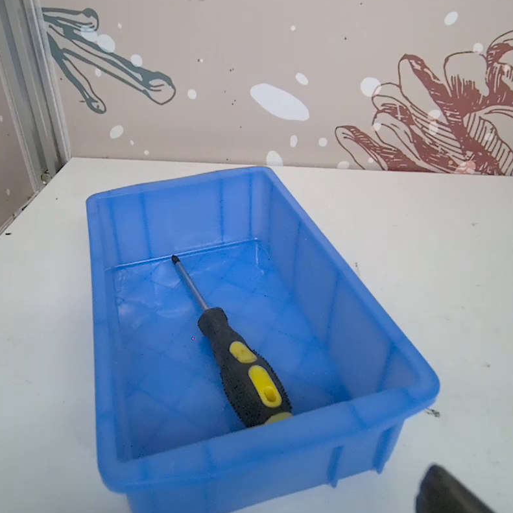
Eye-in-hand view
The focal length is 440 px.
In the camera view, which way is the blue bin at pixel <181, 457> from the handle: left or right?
left
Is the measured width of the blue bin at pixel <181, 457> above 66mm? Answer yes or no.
yes
